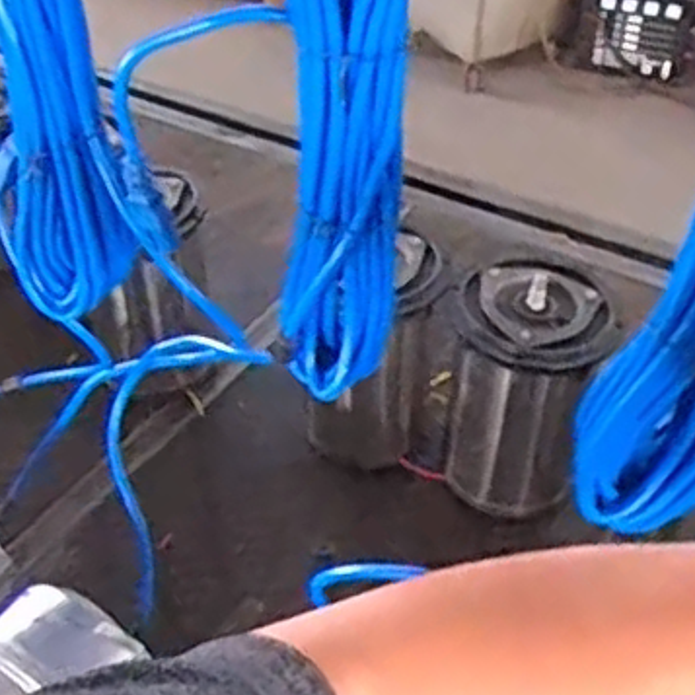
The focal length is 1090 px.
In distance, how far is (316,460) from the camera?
3.534ft

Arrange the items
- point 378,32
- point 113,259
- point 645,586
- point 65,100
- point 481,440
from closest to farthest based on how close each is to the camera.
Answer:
point 645,586 → point 378,32 → point 65,100 → point 113,259 → point 481,440

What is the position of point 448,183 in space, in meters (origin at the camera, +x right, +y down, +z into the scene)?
(0.130, -0.210, 1.400)

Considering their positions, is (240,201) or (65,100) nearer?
(65,100)

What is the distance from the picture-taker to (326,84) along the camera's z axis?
0.545m

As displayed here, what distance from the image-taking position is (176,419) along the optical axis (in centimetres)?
110.6

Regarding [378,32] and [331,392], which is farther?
[331,392]

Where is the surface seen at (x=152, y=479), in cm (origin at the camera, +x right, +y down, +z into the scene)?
(-18.7, 12.6, 105.6)

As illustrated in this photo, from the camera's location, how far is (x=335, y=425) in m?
1.076

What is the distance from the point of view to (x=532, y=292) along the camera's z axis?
0.931 m

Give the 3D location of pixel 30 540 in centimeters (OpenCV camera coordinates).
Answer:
(-29.0, 17.5, 100.2)

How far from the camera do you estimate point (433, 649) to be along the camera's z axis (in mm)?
350

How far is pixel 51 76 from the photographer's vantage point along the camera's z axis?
65.5 cm

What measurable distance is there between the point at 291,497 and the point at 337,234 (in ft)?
1.635

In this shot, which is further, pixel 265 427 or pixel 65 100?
pixel 265 427

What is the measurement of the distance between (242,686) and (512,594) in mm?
89

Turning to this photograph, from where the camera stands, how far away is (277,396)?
3.625 feet

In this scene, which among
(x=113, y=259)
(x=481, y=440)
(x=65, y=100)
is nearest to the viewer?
(x=65, y=100)

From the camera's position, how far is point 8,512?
4.073 ft

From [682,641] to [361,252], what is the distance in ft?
1.069

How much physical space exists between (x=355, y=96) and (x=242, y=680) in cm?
31.3

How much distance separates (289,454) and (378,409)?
0.339ft
